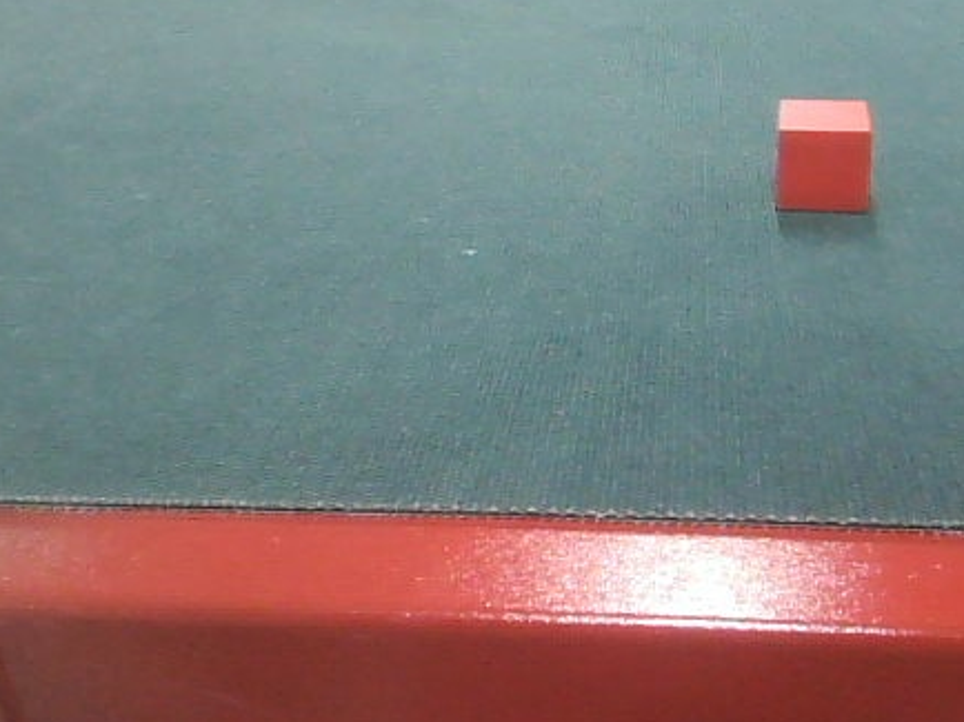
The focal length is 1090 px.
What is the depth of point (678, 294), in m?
0.376
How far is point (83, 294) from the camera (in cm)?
38.6
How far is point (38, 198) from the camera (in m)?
0.462
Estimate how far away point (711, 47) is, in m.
0.651
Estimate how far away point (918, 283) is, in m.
0.375
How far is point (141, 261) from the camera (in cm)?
41.1
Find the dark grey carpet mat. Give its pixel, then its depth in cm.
(412, 205), 45.0 cm
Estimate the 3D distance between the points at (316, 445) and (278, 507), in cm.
2.5
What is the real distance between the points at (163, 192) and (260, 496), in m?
0.226
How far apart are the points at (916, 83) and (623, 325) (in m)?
0.285
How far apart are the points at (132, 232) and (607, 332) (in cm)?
20.7
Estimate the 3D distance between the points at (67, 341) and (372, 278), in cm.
9.9
